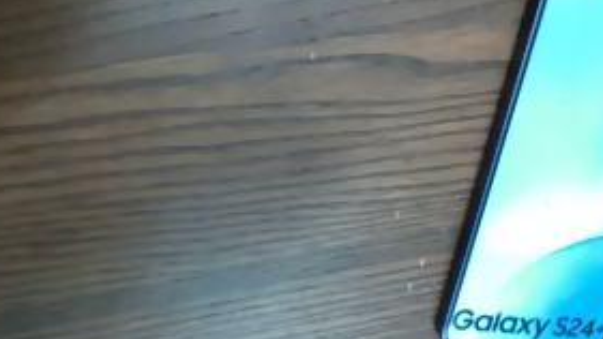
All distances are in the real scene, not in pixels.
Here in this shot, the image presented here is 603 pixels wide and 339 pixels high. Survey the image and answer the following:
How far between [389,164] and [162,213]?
78 millimetres

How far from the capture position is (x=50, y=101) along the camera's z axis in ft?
0.693

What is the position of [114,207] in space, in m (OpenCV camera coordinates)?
(-0.059, 0.012, 0.225)

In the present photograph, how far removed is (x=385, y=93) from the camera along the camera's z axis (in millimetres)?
233

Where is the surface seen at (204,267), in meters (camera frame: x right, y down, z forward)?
(-0.032, 0.033, 0.239)

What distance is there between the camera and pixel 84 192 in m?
0.222

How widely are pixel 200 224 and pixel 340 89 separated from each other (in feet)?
0.210

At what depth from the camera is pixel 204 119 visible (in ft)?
0.731

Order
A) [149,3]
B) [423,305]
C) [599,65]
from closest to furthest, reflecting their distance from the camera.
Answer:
[149,3] → [599,65] → [423,305]

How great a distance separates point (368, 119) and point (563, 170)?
0.249ft

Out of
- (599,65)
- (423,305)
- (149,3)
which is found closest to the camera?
(149,3)

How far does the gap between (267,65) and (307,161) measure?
35mm

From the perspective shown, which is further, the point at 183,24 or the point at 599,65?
the point at 599,65

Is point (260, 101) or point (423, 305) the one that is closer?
point (260, 101)

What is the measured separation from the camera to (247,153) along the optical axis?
0.752ft

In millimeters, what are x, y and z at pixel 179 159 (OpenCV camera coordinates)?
(-38, -3, 225)

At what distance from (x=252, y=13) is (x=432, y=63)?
62mm

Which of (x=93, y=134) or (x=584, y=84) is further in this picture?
(x=584, y=84)

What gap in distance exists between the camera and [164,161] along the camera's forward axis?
0.224 m

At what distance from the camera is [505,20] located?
23.4cm

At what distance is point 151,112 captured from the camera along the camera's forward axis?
219 millimetres

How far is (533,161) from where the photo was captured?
0.802 feet
